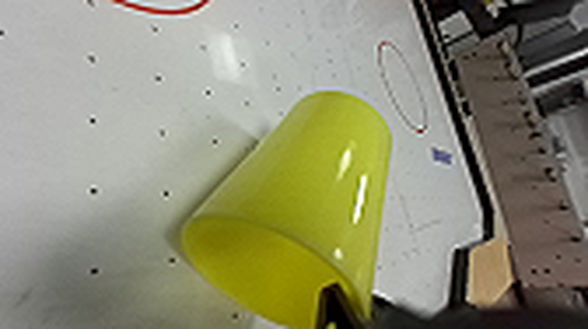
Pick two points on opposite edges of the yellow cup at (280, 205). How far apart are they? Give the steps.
Real size ≈ 6.7 cm
Opposite edges: (209, 196), (379, 218)
Size in the image = √((379 − 209)² + (218 − 196)²) = 171 px
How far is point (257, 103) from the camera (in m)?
0.180
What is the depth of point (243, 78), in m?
0.177
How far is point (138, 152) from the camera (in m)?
0.120
